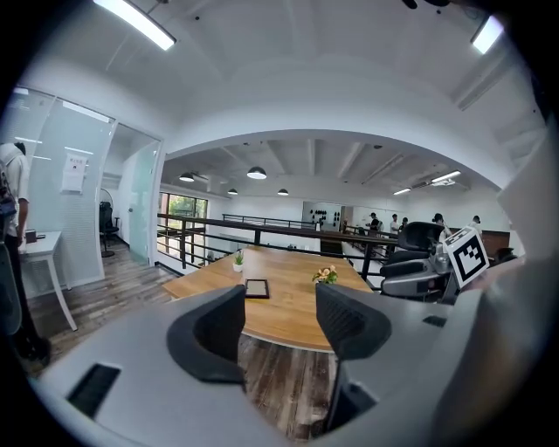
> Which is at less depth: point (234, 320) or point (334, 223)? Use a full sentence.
In the depth comparison of point (234, 320) and point (334, 223), the closer one is point (234, 320).
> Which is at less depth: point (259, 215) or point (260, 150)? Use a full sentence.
In the depth comparison of point (259, 215) and point (260, 150), the closer one is point (260, 150).
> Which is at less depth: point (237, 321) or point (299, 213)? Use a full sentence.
In the depth comparison of point (237, 321) and point (299, 213), the closer one is point (237, 321).
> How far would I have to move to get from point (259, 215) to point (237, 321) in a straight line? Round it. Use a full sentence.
The real-world distance between point (259, 215) and point (237, 321) is approximately 6.7 metres.
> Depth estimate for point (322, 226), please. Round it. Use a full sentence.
The camera sees point (322, 226) at a depth of 6.2 metres.
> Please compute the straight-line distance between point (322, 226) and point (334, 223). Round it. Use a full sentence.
Point (334, 223) lies at a distance from point (322, 226) of about 0.6 metres.
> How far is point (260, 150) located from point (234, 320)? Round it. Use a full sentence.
Taking depth into account, point (260, 150) and point (234, 320) are 4.9 metres apart.
